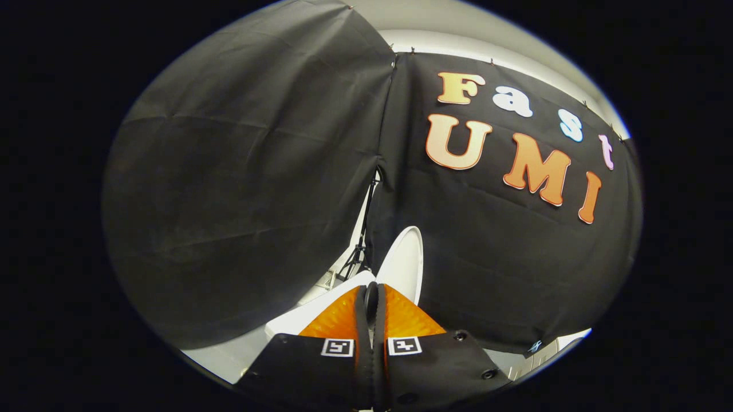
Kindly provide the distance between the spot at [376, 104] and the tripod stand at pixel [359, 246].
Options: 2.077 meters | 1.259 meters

1.259 meters

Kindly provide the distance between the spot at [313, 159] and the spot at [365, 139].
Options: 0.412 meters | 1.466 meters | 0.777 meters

0.412 meters

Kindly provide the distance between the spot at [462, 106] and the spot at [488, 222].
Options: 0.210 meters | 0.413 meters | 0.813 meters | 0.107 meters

0.813 meters

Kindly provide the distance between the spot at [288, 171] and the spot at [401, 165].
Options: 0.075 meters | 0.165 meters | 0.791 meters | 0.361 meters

0.791 meters

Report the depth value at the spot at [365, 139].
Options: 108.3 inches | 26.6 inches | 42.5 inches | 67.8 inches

42.5 inches

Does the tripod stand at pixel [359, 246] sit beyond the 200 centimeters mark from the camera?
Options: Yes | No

No

